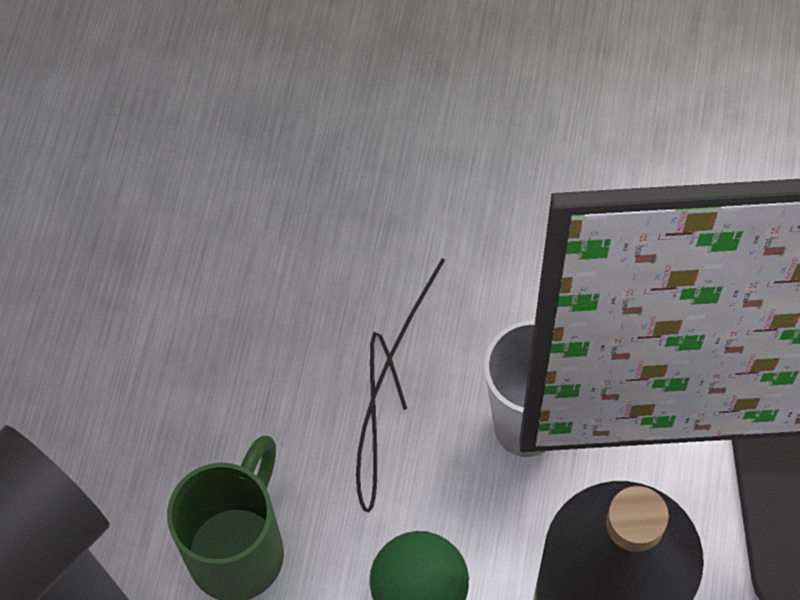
Input: What is the range offset of the ball near [419, 569] behind the bottle near [620, 547]? Give it in cm.
Output: 23.0
Input: I'm wondering how far the bottle near [620, 547] is from the mug near [229, 525]. Give it in cm.
Output: 38.8
Input: The point at [696, 533] and the point at [53, 163]: how much farther off is the second one? Give it in cm.
Output: 37.2
Input: Give the depth of the mug near [229, 525] relative to the camera. Give it in cm.
Output: 120.2
